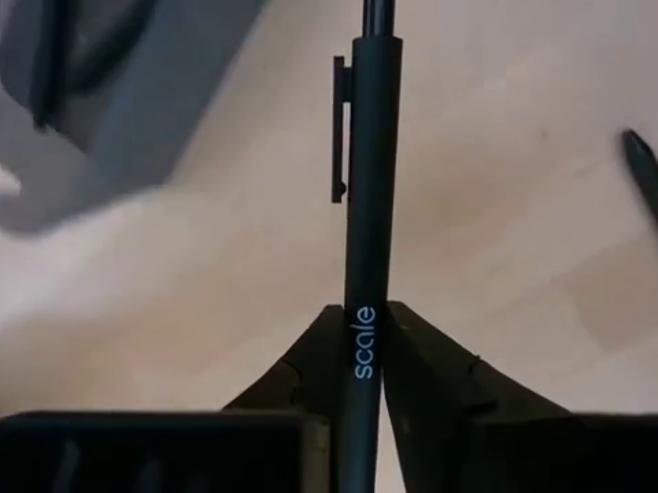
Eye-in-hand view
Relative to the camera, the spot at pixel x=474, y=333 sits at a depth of 226 mm.
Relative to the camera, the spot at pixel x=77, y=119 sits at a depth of 245 mm.
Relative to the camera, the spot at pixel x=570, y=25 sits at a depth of 191 mm.
